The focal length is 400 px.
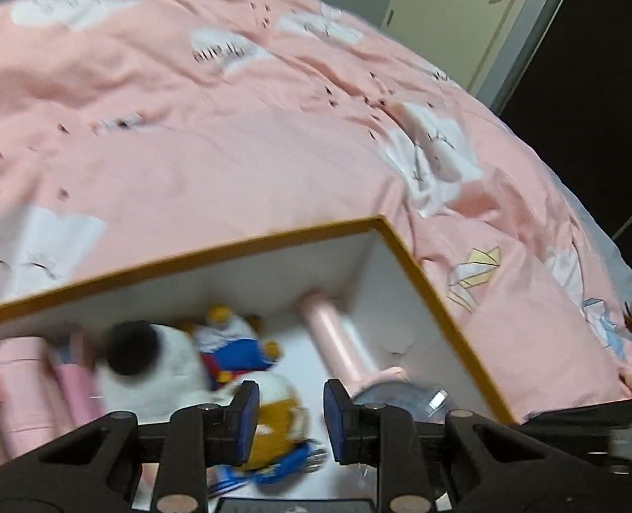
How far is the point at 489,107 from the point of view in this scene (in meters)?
1.90

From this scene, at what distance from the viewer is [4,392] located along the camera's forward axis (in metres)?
0.16

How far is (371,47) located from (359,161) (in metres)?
0.51

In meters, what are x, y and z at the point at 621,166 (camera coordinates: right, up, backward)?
(1.385, 0.446, -1.375)

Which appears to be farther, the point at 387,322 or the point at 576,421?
the point at 387,322

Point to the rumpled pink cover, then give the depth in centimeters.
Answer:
(186,126), 43.4 centimeters

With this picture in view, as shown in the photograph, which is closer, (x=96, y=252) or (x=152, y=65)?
(x=96, y=252)

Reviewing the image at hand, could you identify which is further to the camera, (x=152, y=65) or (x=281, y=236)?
(x=152, y=65)

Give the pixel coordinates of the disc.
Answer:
(399, 397)

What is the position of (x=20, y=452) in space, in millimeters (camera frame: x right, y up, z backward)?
(-160, -102, -150)

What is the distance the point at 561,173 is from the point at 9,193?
6.900 feet

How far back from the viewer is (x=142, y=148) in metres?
0.39

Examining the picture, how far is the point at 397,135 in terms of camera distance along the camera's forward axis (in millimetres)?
497

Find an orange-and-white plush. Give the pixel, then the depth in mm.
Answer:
[277, 419], 241 mm

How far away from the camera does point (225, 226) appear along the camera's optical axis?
340 millimetres

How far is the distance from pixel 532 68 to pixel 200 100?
72.16 inches

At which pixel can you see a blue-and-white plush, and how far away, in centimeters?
(234, 344), 27.1 centimeters

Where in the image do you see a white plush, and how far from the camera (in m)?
[155, 360], 0.210 m

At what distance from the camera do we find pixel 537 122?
1724mm

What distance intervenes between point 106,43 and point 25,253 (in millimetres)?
364

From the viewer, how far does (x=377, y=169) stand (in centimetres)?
42.1

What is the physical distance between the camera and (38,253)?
0.32 meters

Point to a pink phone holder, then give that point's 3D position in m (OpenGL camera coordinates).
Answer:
[330,334], at (0.013, -0.066, -0.334)
